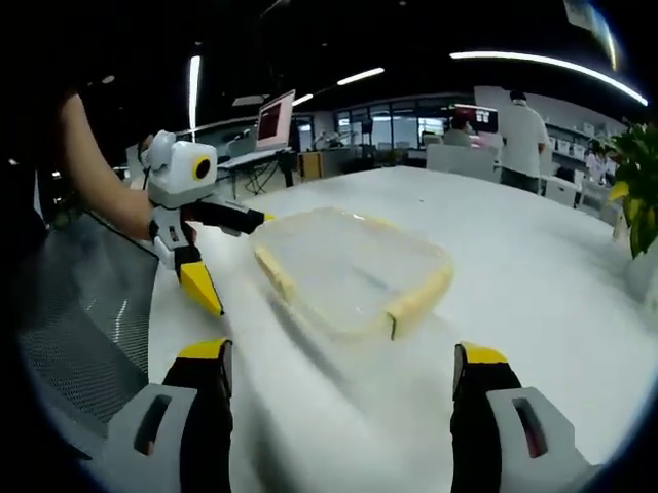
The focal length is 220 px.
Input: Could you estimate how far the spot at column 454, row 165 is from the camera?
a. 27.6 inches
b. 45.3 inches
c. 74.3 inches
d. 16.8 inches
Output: b
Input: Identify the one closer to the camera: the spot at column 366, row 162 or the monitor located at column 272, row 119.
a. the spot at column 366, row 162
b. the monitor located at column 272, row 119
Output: b
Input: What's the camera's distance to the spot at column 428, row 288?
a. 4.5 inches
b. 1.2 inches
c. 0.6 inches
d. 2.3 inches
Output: a
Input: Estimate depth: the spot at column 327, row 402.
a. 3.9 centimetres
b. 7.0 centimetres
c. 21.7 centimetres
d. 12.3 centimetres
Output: d
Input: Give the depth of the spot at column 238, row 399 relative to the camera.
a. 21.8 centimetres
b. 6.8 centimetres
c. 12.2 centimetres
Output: c
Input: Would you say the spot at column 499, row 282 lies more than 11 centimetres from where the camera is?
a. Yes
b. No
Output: a
